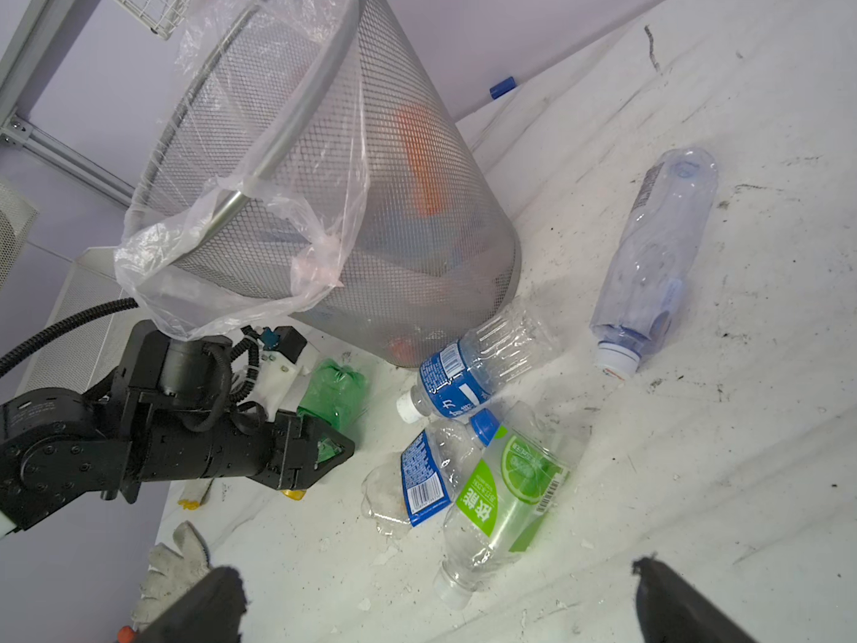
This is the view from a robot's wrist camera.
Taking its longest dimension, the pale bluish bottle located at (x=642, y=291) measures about 19.1 cm.
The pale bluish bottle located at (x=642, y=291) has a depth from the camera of 32.4 cm.
